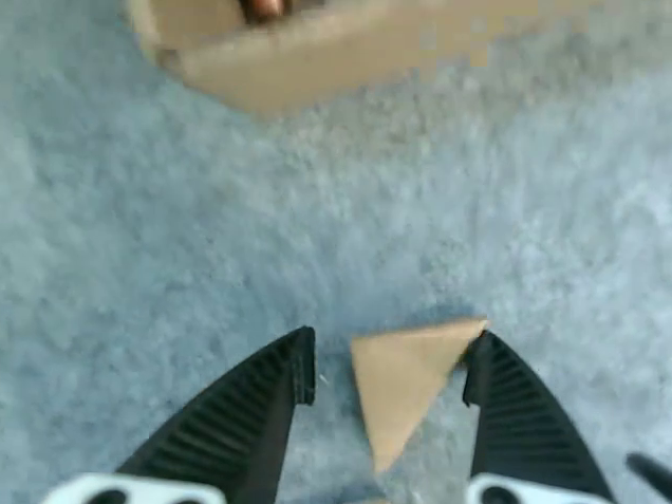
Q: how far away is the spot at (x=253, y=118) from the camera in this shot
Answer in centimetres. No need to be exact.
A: 13 centimetres
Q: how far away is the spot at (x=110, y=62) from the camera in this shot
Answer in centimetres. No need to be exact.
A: 13 centimetres
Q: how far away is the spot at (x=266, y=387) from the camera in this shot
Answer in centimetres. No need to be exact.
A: 10 centimetres
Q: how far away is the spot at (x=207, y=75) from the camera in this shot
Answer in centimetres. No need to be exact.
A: 8 centimetres
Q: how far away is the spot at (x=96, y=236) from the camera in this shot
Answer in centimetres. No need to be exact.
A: 14 centimetres
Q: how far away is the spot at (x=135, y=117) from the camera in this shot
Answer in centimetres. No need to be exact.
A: 13 centimetres
